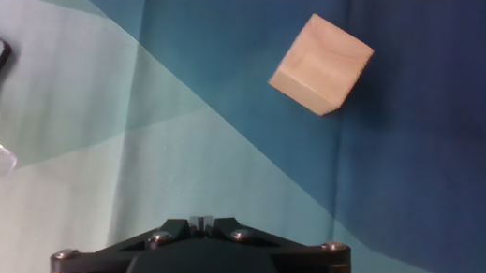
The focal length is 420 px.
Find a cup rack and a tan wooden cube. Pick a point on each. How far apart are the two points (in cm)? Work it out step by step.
Cup rack: pixel (4, 48), depth: about 40.8 cm
Tan wooden cube: pixel (321, 64), depth: about 35.9 cm
Difference across the image: about 29.3 cm
Depth difference = 40.8 - 35.9 = 4.9 cm
Total distance = sqrt(difference across the image^2 + depth difference^2) = sqrt(29.3^2 + 4.9^2) = 29.7 cm
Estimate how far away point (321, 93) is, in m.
0.355
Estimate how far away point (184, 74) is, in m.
0.417
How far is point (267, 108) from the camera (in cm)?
41.4
